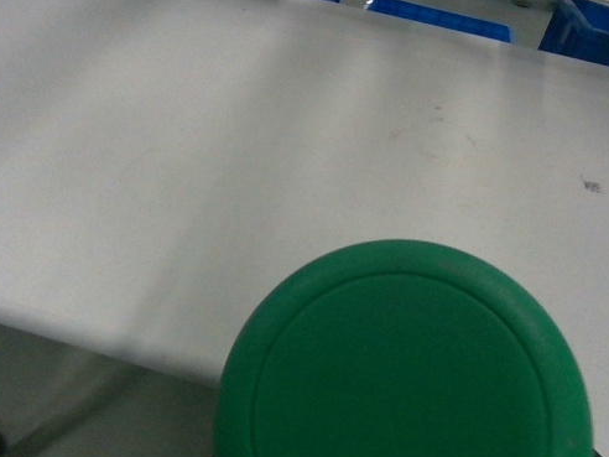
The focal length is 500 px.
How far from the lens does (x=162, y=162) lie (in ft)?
1.350

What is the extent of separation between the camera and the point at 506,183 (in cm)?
42.7

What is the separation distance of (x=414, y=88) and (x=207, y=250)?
299mm

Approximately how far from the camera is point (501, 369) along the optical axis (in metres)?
0.060

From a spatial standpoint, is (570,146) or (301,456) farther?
(570,146)

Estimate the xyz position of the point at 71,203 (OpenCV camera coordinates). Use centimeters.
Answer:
(-16.8, -1.7, 37.4)

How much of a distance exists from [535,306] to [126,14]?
2.038 ft

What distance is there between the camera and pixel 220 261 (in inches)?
13.46

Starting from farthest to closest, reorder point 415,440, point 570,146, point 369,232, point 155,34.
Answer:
point 155,34, point 570,146, point 369,232, point 415,440

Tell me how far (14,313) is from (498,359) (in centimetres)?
32.0

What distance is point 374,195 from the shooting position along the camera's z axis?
0.403m

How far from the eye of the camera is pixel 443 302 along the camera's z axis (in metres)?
0.063

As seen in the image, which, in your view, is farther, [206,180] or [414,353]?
[206,180]

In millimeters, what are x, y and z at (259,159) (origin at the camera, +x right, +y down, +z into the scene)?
(-37, -58, 423)

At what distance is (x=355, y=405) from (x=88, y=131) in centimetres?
42.9

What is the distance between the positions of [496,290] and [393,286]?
0.014 meters

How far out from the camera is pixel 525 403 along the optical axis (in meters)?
0.058

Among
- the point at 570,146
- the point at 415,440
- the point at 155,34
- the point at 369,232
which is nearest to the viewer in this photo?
the point at 415,440

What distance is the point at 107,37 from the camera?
0.545 meters

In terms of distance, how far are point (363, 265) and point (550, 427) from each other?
0.031 m

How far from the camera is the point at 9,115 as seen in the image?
0.444 metres

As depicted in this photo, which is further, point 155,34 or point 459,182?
point 155,34

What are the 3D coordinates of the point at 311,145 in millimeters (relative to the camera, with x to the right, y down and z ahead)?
(7, -73, 441)
